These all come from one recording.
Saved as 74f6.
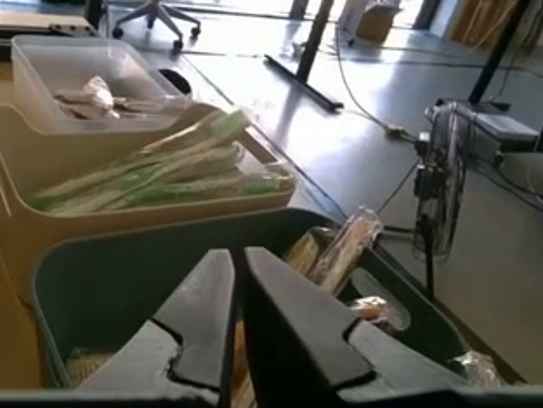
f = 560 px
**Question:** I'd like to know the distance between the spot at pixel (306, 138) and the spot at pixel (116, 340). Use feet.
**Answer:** As the crow flies, the spot at pixel (306, 138) to the spot at pixel (116, 340) is 8.0 feet.

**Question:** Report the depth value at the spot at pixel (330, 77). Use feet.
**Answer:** The spot at pixel (330, 77) has a depth from the camera of 11.9 feet.

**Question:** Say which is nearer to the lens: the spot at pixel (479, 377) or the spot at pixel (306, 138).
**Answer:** The spot at pixel (479, 377) and the spot at pixel (306, 138) differ in depth, and the closer of them is the spot at pixel (479, 377).

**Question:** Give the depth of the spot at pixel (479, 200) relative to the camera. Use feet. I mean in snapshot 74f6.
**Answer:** Measured from the camera, the spot at pixel (479, 200) is 8.9 feet away.

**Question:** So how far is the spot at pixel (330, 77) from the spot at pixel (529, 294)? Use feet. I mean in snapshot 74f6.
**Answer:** The distance separating the spot at pixel (330, 77) and the spot at pixel (529, 294) is roughly 6.3 feet.

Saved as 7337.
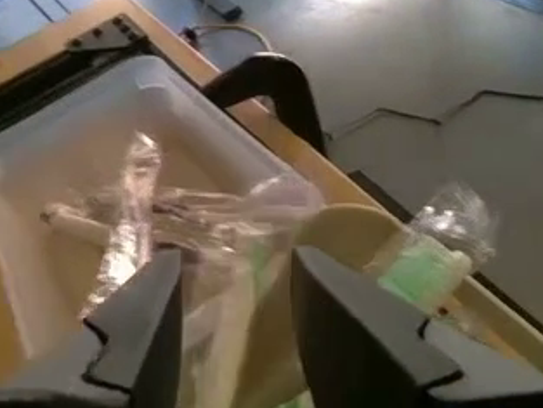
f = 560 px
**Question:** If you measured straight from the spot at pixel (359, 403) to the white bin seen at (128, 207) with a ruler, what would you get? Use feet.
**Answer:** Straight-line distance, the spot at pixel (359, 403) to the white bin seen at (128, 207): 0.7 feet.

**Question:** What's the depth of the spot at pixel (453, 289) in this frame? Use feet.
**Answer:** The spot at pixel (453, 289) has a depth from the camera of 0.5 feet.

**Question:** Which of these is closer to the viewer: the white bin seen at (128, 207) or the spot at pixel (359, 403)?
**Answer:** The white bin seen at (128, 207) and the spot at pixel (359, 403) differ in depth, and the closer of them is the spot at pixel (359, 403).

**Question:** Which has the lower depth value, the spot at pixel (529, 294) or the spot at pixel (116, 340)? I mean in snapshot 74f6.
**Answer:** In the depth comparison of the spot at pixel (529, 294) and the spot at pixel (116, 340), the closer one is the spot at pixel (116, 340).

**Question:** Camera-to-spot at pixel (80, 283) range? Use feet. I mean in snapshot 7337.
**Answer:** The distance from the camera to the spot at pixel (80, 283) is 1.0 feet.

